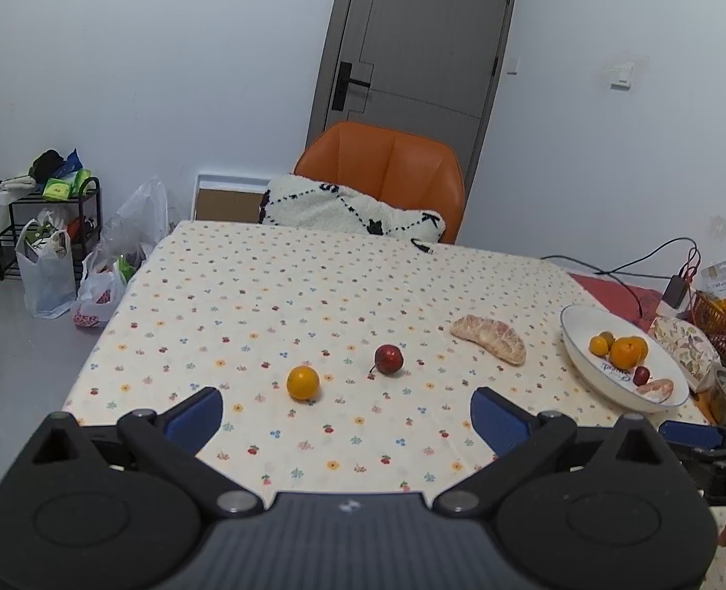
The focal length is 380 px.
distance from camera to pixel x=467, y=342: 40.1 centimeters
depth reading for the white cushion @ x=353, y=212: 95.6 centimeters
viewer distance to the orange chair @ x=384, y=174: 106.6 centimeters
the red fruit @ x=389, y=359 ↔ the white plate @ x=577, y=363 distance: 21.9 centimeters
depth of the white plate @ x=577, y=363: 36.3 centimeters
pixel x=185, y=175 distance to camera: 159.9 centimeters
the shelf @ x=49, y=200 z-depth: 124.2 centimeters
